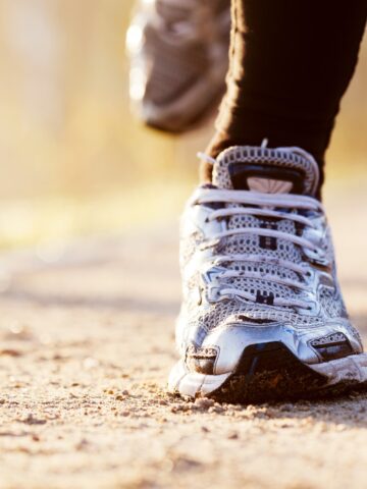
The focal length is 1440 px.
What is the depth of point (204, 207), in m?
0.929
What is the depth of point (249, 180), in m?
0.930
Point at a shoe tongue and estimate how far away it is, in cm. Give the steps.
Pixel: (266, 170)
Edge pixels: (213, 167), (318, 173)
Apparent size = sqrt((318 - 213)^2 + (173 - 167)^2) = 105 px
True size: about 6.8 cm
Depth = focal length * true size / apparent size = 1440 * 6.8 / 105 = 93.3 cm
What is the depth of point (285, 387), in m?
0.816
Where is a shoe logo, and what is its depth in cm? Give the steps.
Pixel: (269, 185)
Edge pixels: (247, 181), (291, 187)
Apparent size = sqrt((291 - 247)^2 + (187 - 181)^2) = 44 px
True size: about 2.9 cm
Depth = focal length * true size / apparent size = 1440 * 2.9 / 44 = 94.9 cm
